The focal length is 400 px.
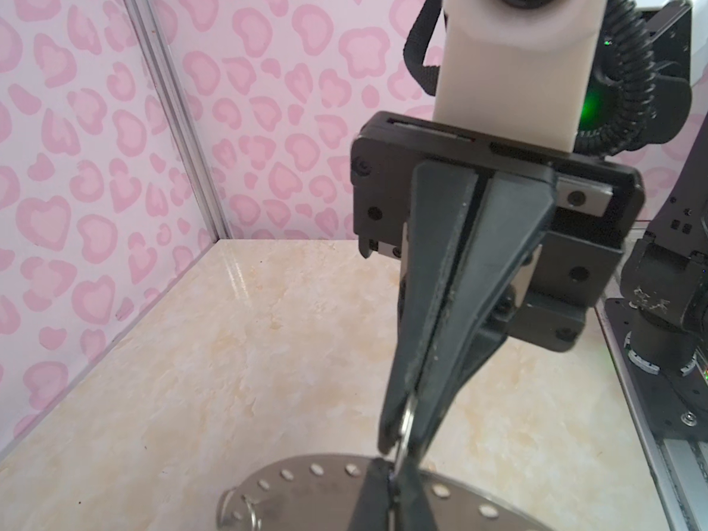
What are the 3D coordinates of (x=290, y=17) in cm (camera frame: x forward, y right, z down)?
(67.2, -10.4, -39.1)

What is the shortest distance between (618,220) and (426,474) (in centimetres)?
10.2

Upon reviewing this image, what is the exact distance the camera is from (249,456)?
1.499ft

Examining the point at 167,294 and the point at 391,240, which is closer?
the point at 391,240

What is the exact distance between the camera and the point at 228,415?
50.5cm

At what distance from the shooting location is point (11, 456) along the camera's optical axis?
1.698 ft

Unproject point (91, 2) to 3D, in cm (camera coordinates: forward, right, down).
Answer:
(64.6, -40.4, -38.4)

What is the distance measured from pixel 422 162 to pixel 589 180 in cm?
5.9

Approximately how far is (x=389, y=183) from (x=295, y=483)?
0.312ft

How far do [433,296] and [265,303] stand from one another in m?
0.594

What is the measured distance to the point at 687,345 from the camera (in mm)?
399

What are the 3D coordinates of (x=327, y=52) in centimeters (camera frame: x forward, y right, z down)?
(68.6, -4.4, -34.5)

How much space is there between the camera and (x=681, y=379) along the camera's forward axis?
16.22 inches

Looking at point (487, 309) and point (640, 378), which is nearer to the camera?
point (487, 309)

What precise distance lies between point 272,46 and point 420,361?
0.731 m

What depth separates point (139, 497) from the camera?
44.2 cm

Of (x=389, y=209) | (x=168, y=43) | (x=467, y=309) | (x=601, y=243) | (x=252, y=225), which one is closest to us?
(x=467, y=309)

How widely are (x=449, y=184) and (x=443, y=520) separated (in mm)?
86

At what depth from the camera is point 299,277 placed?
72.0 cm

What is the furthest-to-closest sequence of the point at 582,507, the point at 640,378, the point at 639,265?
the point at 640,378
the point at 639,265
the point at 582,507

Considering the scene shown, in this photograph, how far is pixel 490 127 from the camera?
141 millimetres

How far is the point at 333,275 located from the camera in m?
0.707

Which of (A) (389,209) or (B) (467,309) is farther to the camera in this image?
(A) (389,209)
